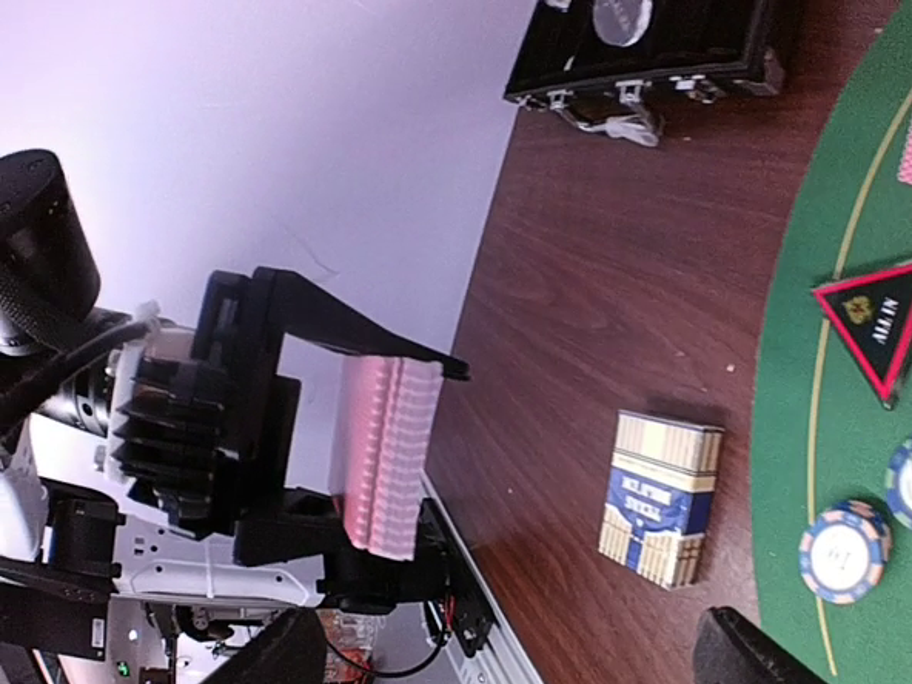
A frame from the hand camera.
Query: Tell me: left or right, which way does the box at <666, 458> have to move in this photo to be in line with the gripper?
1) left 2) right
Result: 1) left
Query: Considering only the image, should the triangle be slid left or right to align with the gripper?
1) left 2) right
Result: 1) left
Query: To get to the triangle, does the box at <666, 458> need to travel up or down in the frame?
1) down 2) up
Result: 2) up
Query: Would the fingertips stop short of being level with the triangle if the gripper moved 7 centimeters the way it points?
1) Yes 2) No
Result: 1) Yes
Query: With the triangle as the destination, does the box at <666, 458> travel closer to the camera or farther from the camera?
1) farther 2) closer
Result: 2) closer
